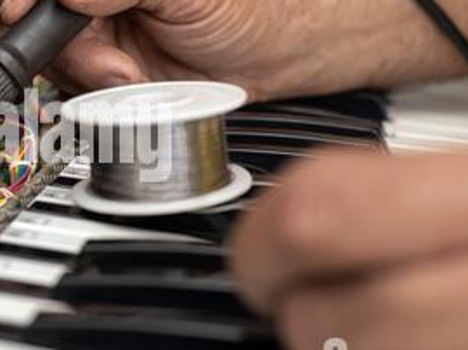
Width of the spool of solder at (156, 148) please.
[a] 0.2 inches
[b] 0.5 inches
[c] 1.9 inches
[d] 0.9 inches
[c] 1.9 inches
Figure out whether the soldering iron handle or the black piano key at (174, 349) is nearer the camera.
[a] the black piano key
[b] the soldering iron handle
[a] the black piano key
